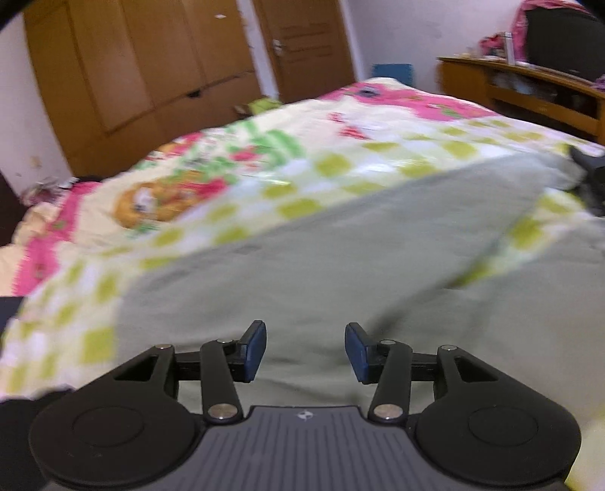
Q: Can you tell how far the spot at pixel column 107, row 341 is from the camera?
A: 10.9 inches
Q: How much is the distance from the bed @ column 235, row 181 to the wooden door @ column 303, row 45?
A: 100.8 inches
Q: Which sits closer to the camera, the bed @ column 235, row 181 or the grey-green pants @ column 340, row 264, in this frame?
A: The grey-green pants
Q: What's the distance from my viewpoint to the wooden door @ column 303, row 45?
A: 85.3 inches
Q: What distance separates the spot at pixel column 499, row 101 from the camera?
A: 37.9 inches
